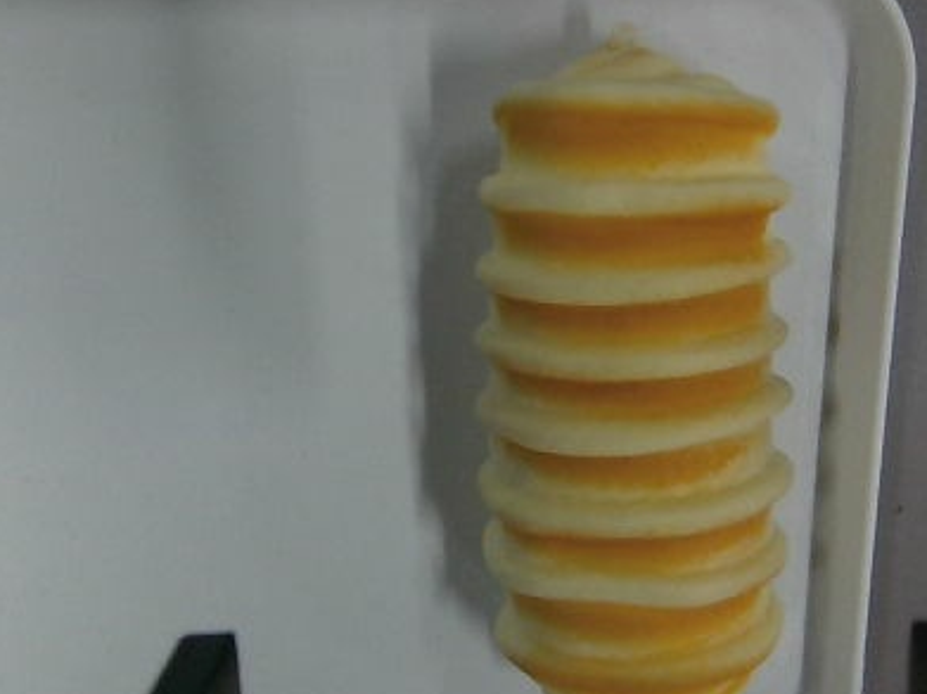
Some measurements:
The range from the camera to the white tray seen at (105, 233) is 0.242 meters.
The lateral correction needed for the white tray seen at (105, 233) is to the left.
